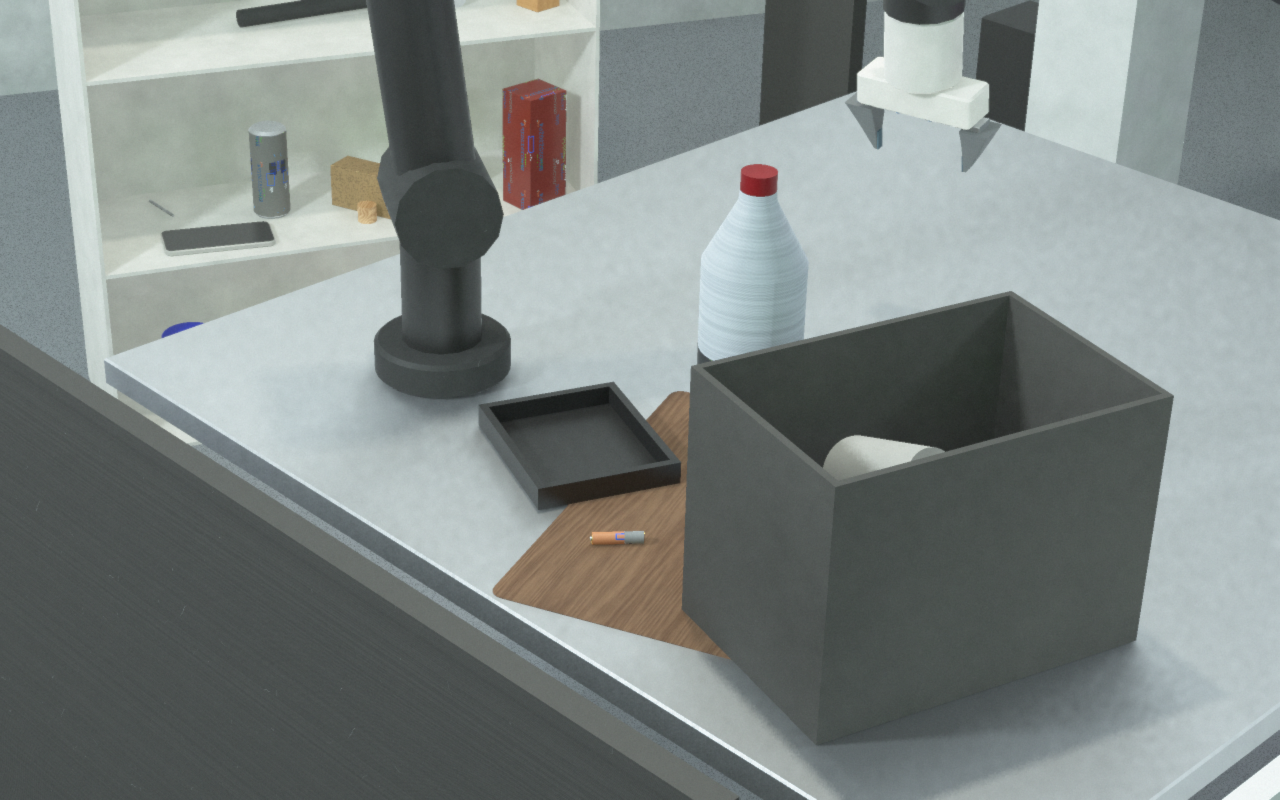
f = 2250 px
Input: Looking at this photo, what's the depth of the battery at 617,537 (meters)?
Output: Its depth is about 1.88 meters.
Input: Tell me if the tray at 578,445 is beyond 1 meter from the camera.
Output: yes
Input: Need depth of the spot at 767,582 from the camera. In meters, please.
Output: It's roughly 1.66 meters from the lens.
